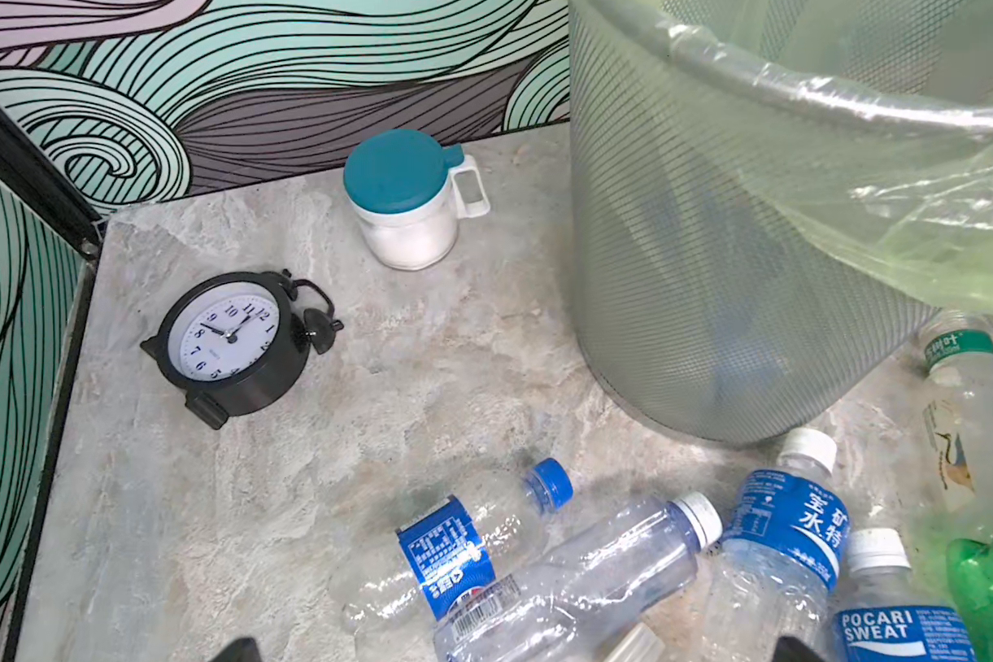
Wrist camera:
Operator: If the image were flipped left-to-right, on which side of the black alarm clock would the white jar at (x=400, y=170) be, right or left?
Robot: Left
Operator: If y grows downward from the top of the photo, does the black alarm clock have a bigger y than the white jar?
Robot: Yes
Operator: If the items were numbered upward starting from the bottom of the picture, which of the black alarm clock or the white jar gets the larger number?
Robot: The white jar
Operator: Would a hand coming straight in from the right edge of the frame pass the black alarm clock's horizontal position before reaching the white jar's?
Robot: No
